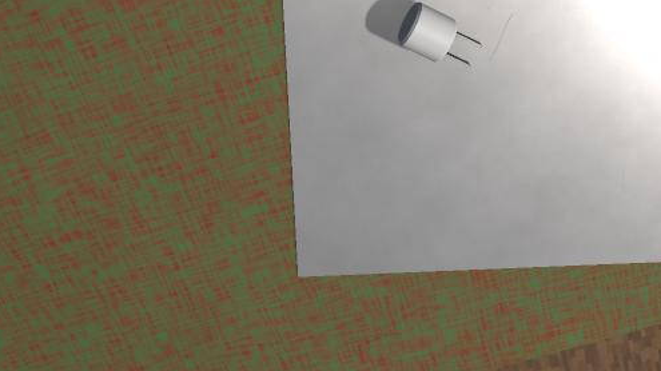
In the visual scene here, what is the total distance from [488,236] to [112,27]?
26.5 centimetres

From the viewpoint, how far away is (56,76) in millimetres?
475

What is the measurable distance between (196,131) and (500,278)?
0.727 ft

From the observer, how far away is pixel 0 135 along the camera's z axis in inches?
19.29

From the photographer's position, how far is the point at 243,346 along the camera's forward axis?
56.6cm

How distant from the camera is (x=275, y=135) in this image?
0.50 metres

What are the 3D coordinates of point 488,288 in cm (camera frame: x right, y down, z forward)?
(10.6, 6.9, 55.1)

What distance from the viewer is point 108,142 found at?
49.4 centimetres

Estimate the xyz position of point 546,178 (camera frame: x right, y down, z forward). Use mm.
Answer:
(135, -5, 514)

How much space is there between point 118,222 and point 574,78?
29.3 cm

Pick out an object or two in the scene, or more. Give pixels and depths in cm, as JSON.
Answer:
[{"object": "charger", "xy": [430, 34], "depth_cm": 44.1}]

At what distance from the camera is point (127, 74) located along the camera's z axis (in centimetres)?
47.5

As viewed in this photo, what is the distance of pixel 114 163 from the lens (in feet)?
1.64

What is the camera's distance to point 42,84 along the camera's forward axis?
477 mm

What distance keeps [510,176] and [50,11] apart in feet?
0.95
